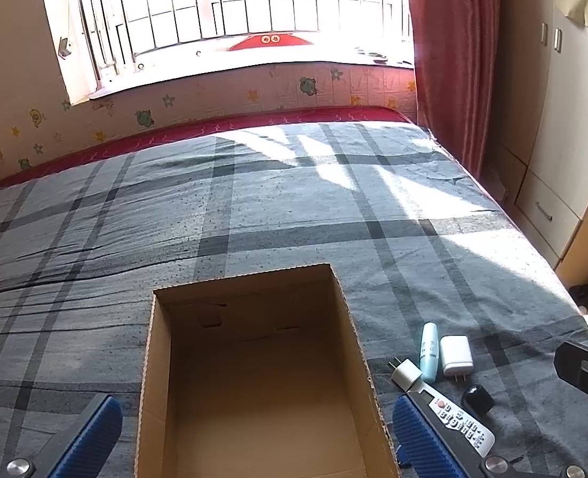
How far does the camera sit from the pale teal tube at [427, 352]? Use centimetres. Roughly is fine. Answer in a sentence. Its depth is about 39 cm.
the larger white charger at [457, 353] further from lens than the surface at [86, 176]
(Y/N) N
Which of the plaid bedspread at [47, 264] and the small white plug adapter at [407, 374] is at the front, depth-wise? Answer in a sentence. I'd say the small white plug adapter.
